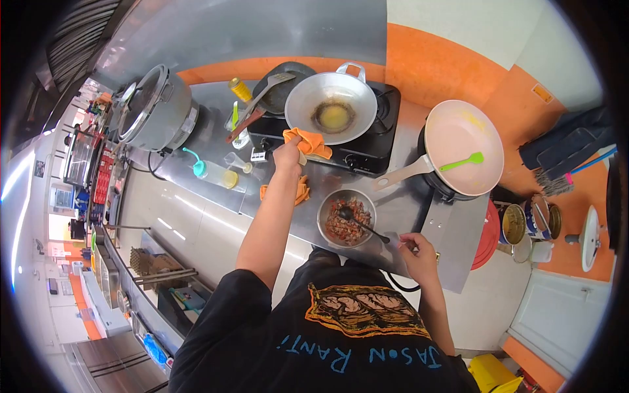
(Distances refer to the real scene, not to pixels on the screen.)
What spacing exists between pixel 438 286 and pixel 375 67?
949mm

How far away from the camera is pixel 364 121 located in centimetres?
57.9

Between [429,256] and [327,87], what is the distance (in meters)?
0.592

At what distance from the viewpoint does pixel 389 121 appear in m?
0.626

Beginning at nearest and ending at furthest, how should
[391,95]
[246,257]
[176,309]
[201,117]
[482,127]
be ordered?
[246,257]
[482,127]
[391,95]
[201,117]
[176,309]

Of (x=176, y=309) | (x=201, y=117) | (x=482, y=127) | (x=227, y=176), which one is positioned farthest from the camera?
(x=176, y=309)

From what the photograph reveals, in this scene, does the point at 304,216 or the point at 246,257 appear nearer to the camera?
the point at 246,257

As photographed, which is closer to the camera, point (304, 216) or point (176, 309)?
point (304, 216)

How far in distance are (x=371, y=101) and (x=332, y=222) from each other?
433mm

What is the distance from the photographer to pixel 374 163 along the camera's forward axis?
678 millimetres

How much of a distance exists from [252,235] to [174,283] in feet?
6.325

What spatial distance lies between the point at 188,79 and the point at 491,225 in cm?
250.6

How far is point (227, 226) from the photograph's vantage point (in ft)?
5.908

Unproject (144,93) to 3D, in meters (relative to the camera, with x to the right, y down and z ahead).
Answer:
(-0.858, -0.555, 0.627)

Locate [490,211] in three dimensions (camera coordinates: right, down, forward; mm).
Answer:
(1189, 56, 978)

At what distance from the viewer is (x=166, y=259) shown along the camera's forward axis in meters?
1.776

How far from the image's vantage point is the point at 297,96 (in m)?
0.603

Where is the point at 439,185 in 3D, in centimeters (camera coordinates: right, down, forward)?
(38.6, -5.6, 54.1)

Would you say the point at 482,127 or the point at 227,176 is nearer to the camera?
the point at 482,127

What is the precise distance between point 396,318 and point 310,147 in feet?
1.412

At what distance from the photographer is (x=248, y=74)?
106.8cm

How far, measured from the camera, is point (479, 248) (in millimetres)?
944

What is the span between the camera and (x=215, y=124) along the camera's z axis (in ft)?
3.482
